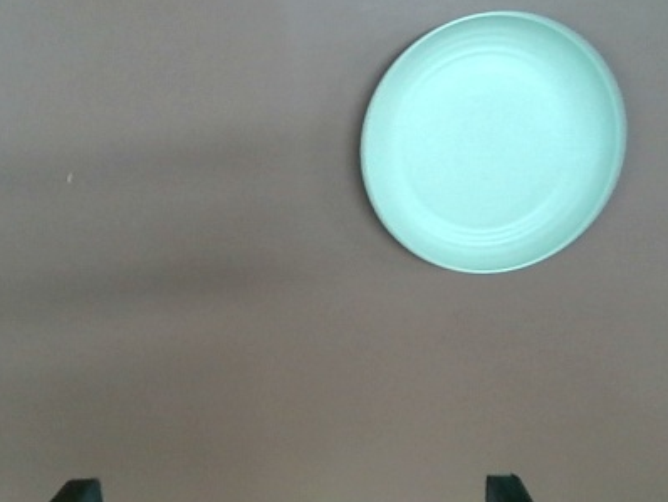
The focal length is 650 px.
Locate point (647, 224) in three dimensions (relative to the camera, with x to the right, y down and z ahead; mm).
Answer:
(292, -25, 602)

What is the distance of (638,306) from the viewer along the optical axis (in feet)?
2.057

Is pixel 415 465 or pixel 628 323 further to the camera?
pixel 415 465

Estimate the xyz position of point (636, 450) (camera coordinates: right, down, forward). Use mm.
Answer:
(318, 210, 676)

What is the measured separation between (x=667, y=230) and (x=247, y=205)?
392 millimetres

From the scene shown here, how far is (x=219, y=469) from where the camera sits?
0.680m

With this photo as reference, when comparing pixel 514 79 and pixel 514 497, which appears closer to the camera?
pixel 514 497

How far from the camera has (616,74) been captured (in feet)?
1.842

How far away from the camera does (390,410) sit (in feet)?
2.163

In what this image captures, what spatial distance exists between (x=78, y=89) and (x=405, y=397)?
42.1 centimetres

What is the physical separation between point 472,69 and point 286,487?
45.9 centimetres

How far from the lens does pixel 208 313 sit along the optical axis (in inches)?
24.65

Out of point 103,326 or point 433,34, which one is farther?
point 103,326

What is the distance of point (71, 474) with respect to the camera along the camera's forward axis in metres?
0.680

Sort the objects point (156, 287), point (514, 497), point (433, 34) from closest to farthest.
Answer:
point (514, 497)
point (433, 34)
point (156, 287)

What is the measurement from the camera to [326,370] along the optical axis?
645 millimetres

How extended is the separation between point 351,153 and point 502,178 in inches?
5.41

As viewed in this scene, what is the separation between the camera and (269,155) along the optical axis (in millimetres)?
581

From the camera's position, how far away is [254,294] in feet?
2.037

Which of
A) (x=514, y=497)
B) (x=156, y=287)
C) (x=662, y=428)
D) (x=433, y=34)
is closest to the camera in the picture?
(x=514, y=497)

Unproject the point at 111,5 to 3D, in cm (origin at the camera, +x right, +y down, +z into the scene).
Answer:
(-18.6, -20.5, 54.3)

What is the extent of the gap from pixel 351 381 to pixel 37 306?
313mm

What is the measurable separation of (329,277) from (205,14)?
25.7 centimetres
